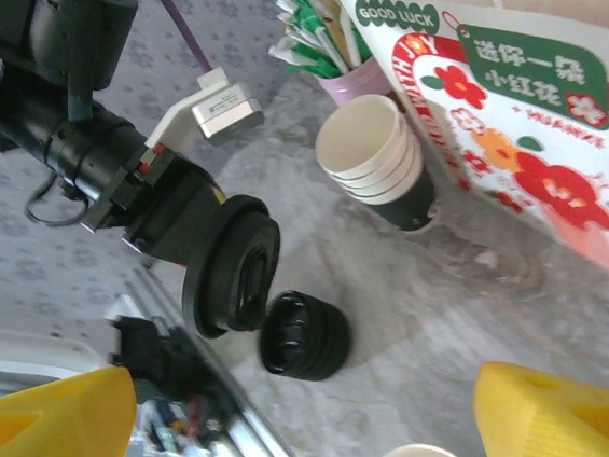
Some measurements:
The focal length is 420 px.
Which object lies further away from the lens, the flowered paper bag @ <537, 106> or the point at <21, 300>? the point at <21, 300>
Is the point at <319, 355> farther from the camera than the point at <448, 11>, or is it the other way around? the point at <319, 355>
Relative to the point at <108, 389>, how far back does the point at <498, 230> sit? 0.36 metres
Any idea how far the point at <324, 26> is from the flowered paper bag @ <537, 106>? 0.25 metres
